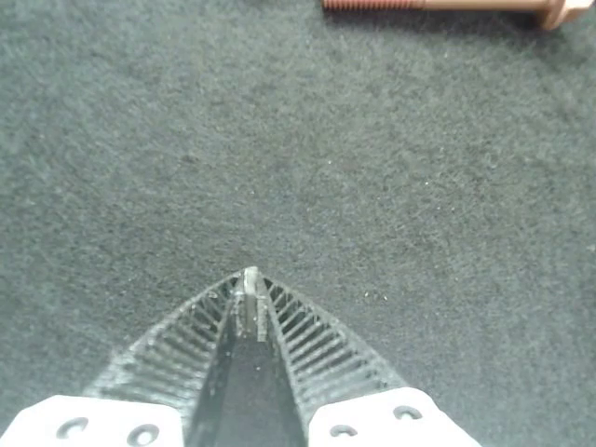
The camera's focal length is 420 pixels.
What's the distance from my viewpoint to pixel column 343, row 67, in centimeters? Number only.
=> 17.2
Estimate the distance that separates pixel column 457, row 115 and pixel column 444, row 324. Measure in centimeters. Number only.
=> 8.3
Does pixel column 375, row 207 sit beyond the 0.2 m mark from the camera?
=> Nope
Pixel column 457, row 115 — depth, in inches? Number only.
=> 6.7
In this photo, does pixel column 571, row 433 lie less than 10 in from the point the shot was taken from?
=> Yep
